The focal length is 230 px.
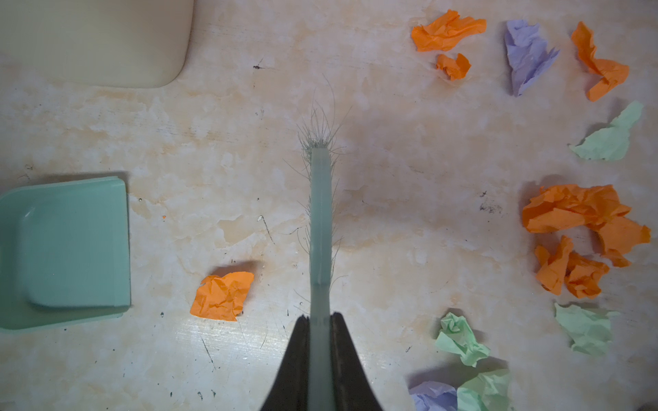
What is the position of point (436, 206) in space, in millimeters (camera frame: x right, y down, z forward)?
(137, 12, 271)

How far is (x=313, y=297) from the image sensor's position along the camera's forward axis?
9.1cm

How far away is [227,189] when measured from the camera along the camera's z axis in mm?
273

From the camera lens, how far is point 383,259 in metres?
0.262

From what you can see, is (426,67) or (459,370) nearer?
(459,370)

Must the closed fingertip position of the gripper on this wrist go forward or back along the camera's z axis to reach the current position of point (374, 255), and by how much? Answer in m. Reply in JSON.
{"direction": "forward", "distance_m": 0.169}

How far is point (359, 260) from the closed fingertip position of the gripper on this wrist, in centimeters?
17.5

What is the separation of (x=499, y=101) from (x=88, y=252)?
0.519 metres

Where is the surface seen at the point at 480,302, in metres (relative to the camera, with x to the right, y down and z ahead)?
(0.180, 0.112, 0.257)

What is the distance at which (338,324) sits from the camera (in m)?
0.084

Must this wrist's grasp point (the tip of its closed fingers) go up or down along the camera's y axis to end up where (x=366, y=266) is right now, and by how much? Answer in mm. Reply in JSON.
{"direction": "down", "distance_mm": 26}

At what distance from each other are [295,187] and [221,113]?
5.00 inches

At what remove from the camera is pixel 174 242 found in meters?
0.265

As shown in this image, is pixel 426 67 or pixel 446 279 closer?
pixel 446 279

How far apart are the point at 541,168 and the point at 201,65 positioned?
436mm

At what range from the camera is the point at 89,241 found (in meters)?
0.265

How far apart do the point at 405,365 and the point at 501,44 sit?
38.7cm

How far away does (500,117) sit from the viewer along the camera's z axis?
28.5 cm

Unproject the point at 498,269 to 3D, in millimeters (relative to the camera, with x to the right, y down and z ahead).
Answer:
(203, 79, 261)

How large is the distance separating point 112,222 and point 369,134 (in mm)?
317

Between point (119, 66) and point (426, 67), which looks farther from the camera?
point (426, 67)

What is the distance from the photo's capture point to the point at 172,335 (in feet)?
0.827

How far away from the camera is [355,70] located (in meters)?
0.293

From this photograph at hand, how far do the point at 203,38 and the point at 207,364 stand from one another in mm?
366

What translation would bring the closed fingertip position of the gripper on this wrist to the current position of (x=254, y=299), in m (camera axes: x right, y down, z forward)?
(-0.072, 0.059, 0.162)
